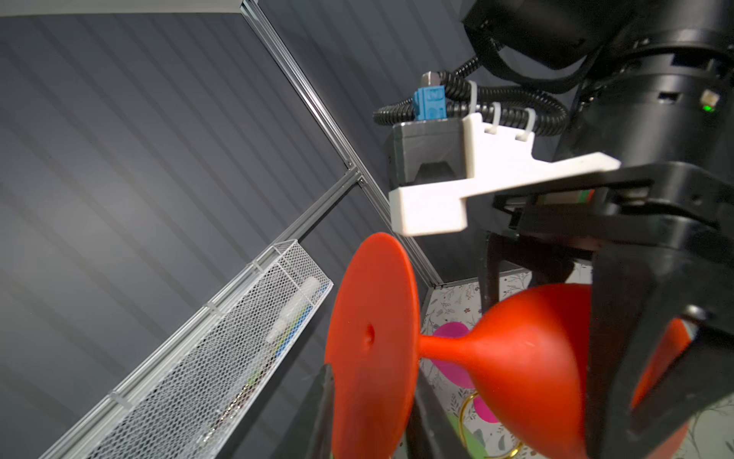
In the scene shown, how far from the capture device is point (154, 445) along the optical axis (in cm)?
30.2

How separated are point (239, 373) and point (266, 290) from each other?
0.378 feet

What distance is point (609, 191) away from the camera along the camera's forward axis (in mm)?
100

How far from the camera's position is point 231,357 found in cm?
36.9

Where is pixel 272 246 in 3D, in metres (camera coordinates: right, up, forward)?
(-0.193, -0.032, 0.522)

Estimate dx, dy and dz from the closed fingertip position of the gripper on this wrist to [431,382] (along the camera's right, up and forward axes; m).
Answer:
(0.152, -0.286, 0.513)

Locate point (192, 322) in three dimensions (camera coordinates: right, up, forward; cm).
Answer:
(-27.2, -13.5, 40.1)

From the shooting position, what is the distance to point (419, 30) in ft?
1.801

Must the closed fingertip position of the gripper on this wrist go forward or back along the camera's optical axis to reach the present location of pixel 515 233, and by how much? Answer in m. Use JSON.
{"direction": "forward", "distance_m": 0.067}

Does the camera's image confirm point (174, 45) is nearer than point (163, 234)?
No

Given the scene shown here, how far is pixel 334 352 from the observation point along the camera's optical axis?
11.4 centimetres

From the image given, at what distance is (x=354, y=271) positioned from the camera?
4.46 inches

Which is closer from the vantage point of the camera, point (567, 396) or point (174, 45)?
point (567, 396)

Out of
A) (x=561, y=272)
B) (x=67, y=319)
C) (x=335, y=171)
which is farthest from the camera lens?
(x=335, y=171)

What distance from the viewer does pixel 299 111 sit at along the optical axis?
722 mm

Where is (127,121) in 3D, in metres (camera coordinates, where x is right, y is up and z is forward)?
(-0.404, 0.171, 0.431)

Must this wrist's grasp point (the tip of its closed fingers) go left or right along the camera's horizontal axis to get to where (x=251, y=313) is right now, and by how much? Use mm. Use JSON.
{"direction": "left", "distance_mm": 178}

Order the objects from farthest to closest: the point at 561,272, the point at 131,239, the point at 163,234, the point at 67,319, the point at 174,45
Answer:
the point at 174,45
the point at 163,234
the point at 131,239
the point at 67,319
the point at 561,272

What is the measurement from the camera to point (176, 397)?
32.1 cm

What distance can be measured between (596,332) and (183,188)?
56.5 centimetres

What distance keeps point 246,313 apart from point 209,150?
322 millimetres

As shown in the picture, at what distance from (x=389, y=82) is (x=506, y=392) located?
0.663 metres

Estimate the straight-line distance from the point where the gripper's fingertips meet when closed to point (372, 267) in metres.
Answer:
0.038

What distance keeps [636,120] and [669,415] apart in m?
0.108

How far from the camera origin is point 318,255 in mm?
633

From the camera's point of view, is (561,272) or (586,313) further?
(561,272)

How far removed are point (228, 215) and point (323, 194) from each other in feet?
0.837
